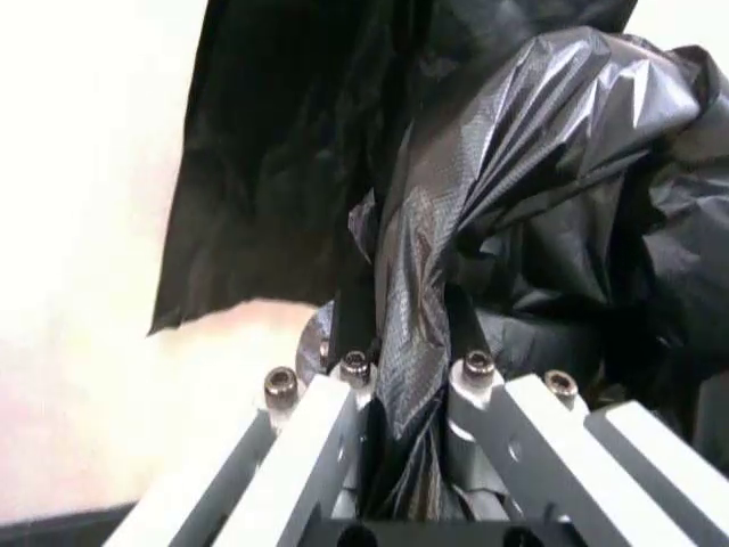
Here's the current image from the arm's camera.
Pixel (351, 147) or pixel (289, 291), which one's closer?
pixel (351, 147)
Pixel (100, 421) or pixel (357, 310), which one's closer?
pixel (357, 310)
Pixel (281, 252) or pixel (48, 52), which one's closer?
pixel (48, 52)
In the actual world, pixel (289, 291) is how far from pixel (100, 421)? Round it.
Approximately 0.22 meters.
Compute the depth of pixel (155, 275) in camera coordinates. Round it.
The camera is 0.33 meters from pixel (155, 275).
Distance from pixel (48, 52) to pixel (357, 310)? Round it.
roughly 0.27 meters
Estimate how far pixel (155, 275) lies from pixel (351, 147) in the physical scene. Round it.
I'd say 0.20 meters.
